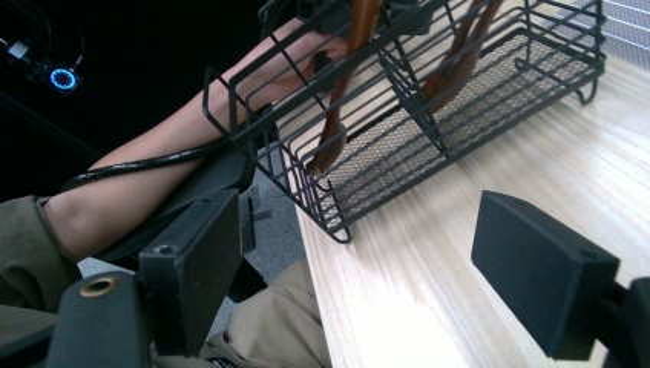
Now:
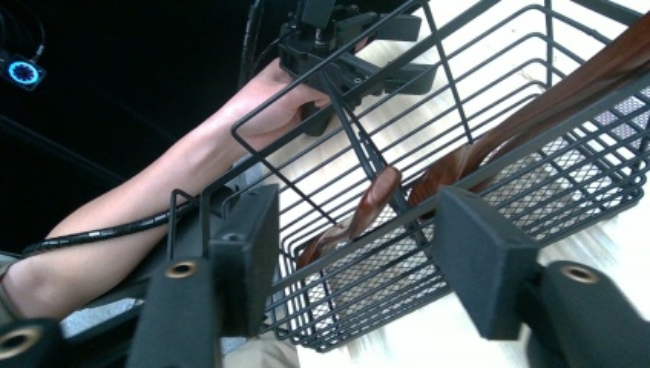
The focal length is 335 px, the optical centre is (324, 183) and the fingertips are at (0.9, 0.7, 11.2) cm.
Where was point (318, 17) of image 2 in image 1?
out of view
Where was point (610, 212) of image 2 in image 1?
[574, 86]
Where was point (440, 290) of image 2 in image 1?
[438, 165]
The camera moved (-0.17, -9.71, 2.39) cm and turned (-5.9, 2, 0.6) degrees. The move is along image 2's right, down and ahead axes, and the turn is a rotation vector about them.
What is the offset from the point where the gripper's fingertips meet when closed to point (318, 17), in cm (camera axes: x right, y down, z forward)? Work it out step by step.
Match in image 1: out of view, so can't triangulate
Estimated depth ≈ 26.1 cm
Right of the camera ≈ -0.5 cm
Down from the camera ≈ -13.1 cm
From the fingertips = (right, down, depth) - fingertips = (-0.5, -13.1, 26.1) - (0.9, 0.7, 11.2) = (-1.4, -13.8, 14.9) cm
Would the fingertips close on that exact spot? no
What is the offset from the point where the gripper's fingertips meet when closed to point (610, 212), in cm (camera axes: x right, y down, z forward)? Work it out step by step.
Match in image 1: (574, 86)
Lens distortion: small
Without the rotation = (574, 86) rotated by (5.9, -2, -0.6) degrees = (564, 48)
Disparity in y = 48 - 212 = -164 px
Pixels from centre = 48 - 183 = -135 px
Depth = (focal length · move down - pixels from centre · move ahead) / disparity = (335 · (-9.71) - (-135) · 2.39) / (-164) = (-3252.85 - (-322.65)) / (-164) = -2930.2 / (-164) = 17.9 cm
Right of the camera ≈ 15.5 cm
Down from the camera ≈ 1.6 cm
From the fingertips = (right, down, depth) - fingertips = (15.5, 1.6, 17.9) - (0.9, 0.7, 11.2) = (14.6, 0.9, 6.7) cm
Would the fingertips close on that exact spot? no
